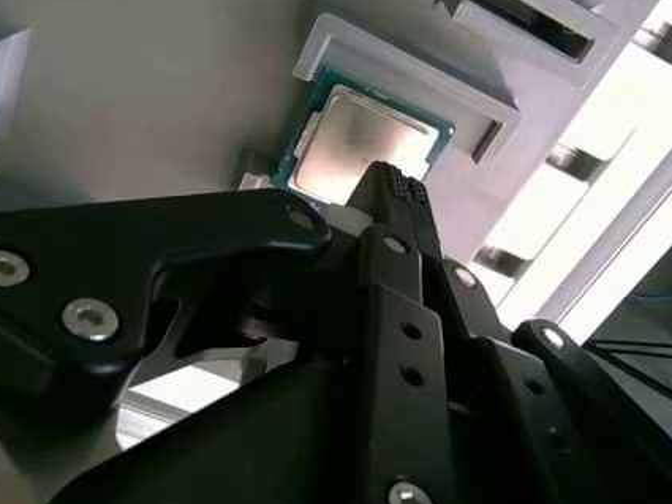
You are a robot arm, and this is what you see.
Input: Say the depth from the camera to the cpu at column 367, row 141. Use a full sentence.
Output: The distance from the camera to the cpu at column 367, row 141 is 16.2 cm.
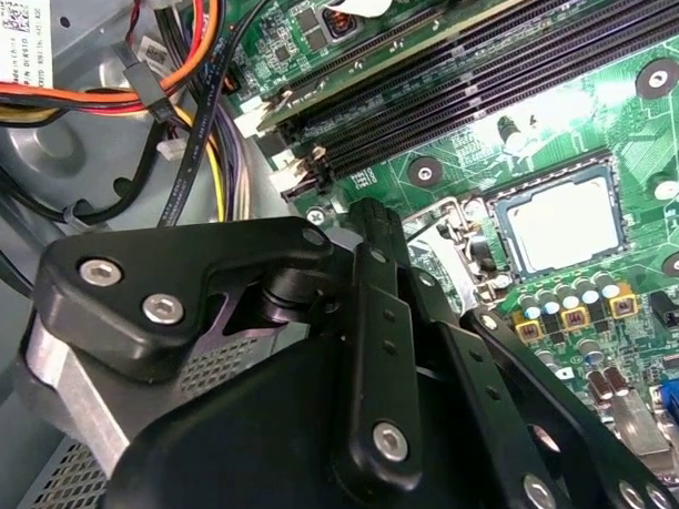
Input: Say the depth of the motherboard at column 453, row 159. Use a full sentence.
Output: The distance from the camera to the motherboard at column 453, row 159 is 15.3 cm.
